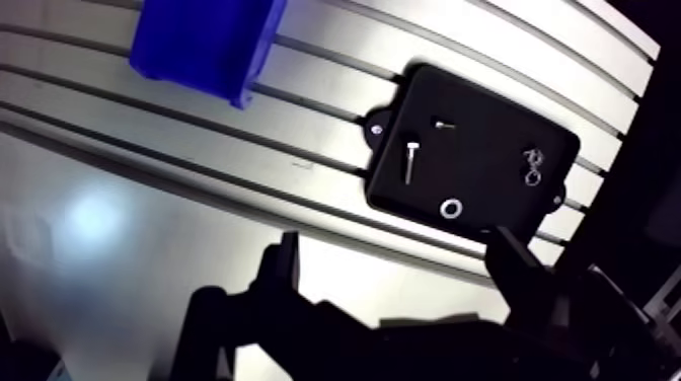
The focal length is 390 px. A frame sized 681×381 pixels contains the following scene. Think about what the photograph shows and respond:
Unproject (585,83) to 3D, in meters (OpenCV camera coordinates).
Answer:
(0.272, -0.116, 0.329)

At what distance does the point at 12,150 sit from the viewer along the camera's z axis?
0.374 m

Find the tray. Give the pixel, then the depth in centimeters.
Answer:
(486, 172), 37.5 centimeters

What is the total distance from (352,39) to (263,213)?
0.198m

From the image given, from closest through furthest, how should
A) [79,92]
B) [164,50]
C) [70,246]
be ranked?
[164,50]
[79,92]
[70,246]

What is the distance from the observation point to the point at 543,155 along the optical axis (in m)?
0.364

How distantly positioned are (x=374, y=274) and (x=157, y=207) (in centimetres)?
25.0

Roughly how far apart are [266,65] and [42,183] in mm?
323

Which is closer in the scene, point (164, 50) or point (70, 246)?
point (164, 50)

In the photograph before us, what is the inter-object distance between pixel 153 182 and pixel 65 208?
0.143 m

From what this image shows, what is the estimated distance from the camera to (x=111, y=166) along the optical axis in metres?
0.384

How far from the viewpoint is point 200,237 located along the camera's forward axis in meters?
0.411

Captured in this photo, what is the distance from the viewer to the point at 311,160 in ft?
1.258

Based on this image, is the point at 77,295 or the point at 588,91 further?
the point at 77,295

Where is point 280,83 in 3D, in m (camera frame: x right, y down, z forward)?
(-0.042, -0.103, 0.349)

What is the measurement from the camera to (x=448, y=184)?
15.03 inches

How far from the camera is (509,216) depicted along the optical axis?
0.395 meters

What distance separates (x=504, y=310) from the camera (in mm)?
444
